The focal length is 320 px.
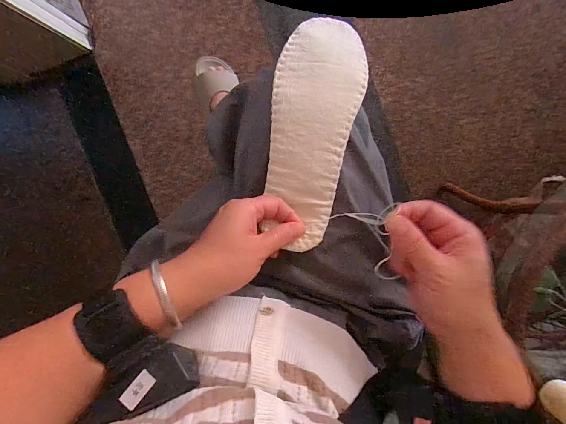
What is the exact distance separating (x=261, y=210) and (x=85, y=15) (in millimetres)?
979

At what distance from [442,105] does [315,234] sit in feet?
2.547

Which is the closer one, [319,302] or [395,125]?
[319,302]

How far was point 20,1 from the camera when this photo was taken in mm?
727

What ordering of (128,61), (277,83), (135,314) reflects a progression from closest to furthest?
1. (135,314)
2. (277,83)
3. (128,61)

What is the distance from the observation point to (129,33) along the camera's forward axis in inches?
35.63

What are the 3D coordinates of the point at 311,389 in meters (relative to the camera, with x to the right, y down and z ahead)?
(0.022, 0.134, 0.243)

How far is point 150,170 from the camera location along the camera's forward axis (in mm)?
954

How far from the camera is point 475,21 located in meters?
0.835

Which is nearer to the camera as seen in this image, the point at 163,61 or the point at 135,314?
the point at 135,314

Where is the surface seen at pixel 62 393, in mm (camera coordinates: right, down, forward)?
(-144, 119, 210)

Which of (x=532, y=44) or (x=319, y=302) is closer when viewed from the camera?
(x=319, y=302)

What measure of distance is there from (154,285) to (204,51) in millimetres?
845

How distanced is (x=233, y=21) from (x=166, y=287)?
0.850 meters

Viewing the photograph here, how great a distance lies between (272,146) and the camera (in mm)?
299

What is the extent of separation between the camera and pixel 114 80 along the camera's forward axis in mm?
931

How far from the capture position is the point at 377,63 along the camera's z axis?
93.8 centimetres

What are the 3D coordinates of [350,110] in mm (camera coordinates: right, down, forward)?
(63, -95, 299)

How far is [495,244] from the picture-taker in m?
0.878

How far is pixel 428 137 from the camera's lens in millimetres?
914

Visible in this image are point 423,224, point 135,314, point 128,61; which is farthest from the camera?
point 128,61

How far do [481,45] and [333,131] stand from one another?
2.637 ft

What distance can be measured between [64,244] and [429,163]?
43.87 inches
